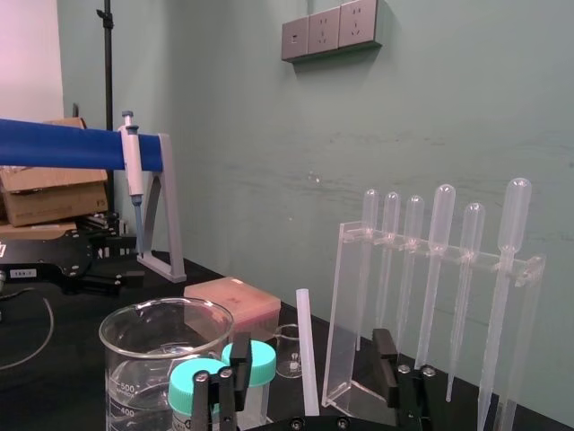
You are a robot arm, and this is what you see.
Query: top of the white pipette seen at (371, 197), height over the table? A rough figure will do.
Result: roughly 8 in
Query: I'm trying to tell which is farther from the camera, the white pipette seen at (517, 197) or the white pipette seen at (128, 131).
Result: the white pipette seen at (128, 131)
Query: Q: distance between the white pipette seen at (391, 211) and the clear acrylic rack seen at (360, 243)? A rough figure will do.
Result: roughly 2 in
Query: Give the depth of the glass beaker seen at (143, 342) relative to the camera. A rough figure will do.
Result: roughly 11 in
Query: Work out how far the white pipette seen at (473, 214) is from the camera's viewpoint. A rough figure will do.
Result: roughly 10 in
